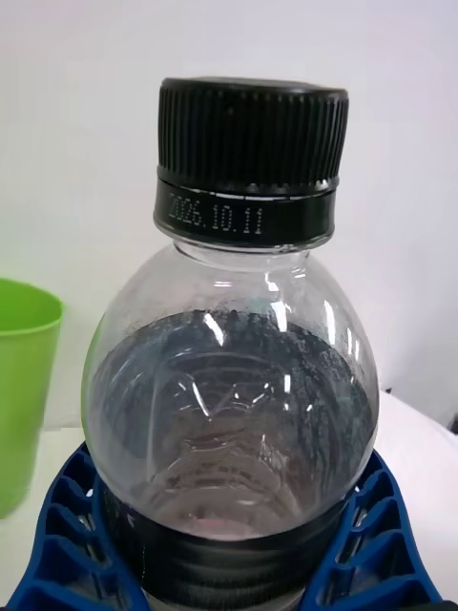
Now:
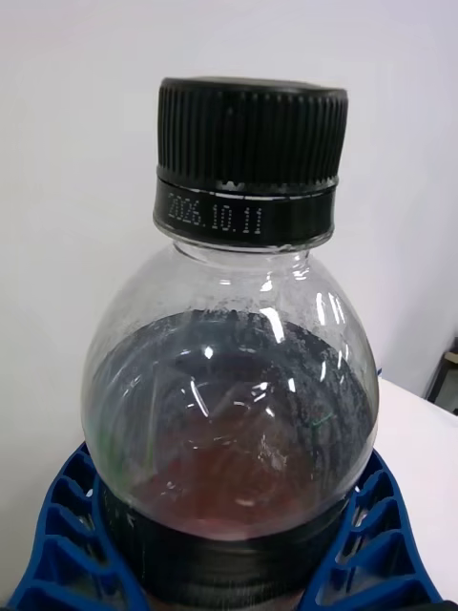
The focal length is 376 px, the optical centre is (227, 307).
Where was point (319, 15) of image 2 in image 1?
[354, 120]
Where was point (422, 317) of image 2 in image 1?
[435, 356]
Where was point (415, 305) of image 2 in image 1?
[427, 340]
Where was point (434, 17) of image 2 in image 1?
[437, 127]
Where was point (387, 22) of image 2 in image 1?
[401, 127]
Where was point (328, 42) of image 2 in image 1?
[359, 134]
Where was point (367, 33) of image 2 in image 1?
[386, 132]
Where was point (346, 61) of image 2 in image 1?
[371, 146]
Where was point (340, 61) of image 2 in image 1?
[366, 145]
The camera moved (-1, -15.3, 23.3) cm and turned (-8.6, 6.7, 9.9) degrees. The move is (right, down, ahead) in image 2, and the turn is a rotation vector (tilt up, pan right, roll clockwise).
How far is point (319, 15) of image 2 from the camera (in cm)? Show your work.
Same point in image 1: (354, 120)
Lens distortion: small
With the camera's turn undone = (354, 120) rotated by (8.6, -6.7, -9.9) degrees = (276, 33)
Disparity in x = 276 - 319 = -43 px
Pixels from centre = 276 - 227 = 49 px
Depth = (focal length * move right - pixels from centre * move ahead) / disparity = (376 * (-1) - 49 * 23.3) / (-43) = (-376 - 1141.7) / (-43) = -1517.7 / (-43) = 35.3 cm
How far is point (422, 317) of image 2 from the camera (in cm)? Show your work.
Same point in image 1: (435, 356)
Lens distortion: small
With the camera's turn undone = (435, 356) rotated by (8.6, -6.7, -9.9) degrees = (381, 268)
Disparity in y = 268 - 317 = -49 px
Pixels from centre = 268 - 307 = -39 px
Depth = (focal length * move down - pixels from centre * move ahead) / disparity = (376 * (-15.3) - (-39) * 23.3) / (-49) = (-5752.8 - (-908.7)) / (-49) = -4844.1 / (-49) = 98.9 cm
